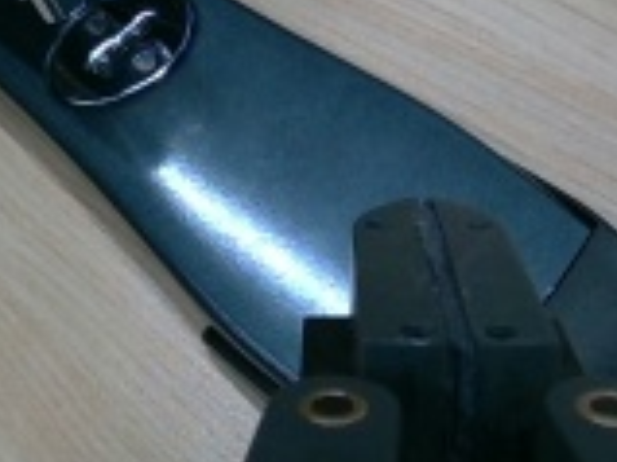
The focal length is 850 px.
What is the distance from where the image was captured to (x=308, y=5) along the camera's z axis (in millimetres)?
166

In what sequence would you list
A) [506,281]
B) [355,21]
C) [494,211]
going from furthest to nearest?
[355,21]
[494,211]
[506,281]

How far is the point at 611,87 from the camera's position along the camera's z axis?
0.14 metres

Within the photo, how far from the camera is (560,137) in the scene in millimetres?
142

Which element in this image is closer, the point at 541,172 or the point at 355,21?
the point at 541,172

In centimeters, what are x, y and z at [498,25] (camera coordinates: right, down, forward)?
(3.6, -3.8, 15.5)

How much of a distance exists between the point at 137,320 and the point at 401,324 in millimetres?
73

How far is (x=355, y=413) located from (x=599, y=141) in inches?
3.52

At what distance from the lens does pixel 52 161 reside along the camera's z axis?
15.9 cm

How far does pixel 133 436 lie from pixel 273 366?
0.108 feet

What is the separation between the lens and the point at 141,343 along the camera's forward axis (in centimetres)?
13.8

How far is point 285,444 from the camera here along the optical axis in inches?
2.55

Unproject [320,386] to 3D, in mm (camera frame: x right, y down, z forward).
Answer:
(1, 13, 72)

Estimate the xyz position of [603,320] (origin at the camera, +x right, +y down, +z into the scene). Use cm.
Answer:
(3.4, 1.0, 9.5)

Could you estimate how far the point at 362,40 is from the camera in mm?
160

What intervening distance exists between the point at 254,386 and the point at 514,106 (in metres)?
0.07

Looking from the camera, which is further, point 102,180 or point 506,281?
point 102,180

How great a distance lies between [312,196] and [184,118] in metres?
0.03

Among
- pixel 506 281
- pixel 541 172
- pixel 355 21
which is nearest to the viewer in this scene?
pixel 506 281

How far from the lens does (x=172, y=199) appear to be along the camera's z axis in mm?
135

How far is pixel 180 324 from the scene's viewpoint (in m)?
0.14
